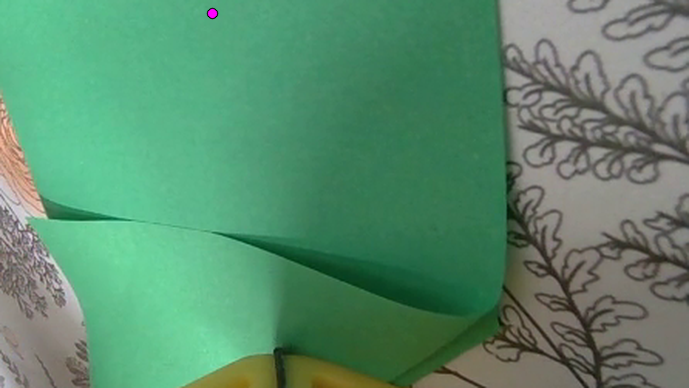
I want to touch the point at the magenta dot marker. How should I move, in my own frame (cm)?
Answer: 0.9 centimeters to the left, 5.6 centimeters up, 0.4 centimeters forward
